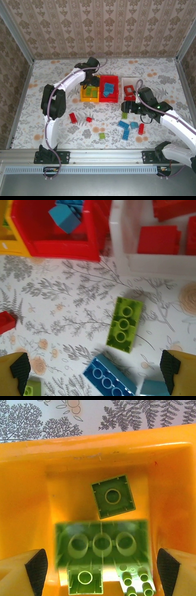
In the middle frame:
claw alignment to the long blue brick located at (104, 377) (inches; count right and down as positive) = 0.5, 4.1
distance, fingertips to the red bin located at (59, 249) (inches) = 6.8
claw alignment to the white bin located at (157, 266) (inches; positive means right and down) = 2.7, -1.2
the long lime brick located at (124, 323) left-right relation to gripper = right
fingertip plane to the white bin located at (157, 266) (inches) = 3.8
the long lime brick located at (124, 323) forward separation from the jaw tips along the gripper's axis (inches) = 3.8
the long blue brick located at (104, 377) distance along gripper axis (inches) = 2.7
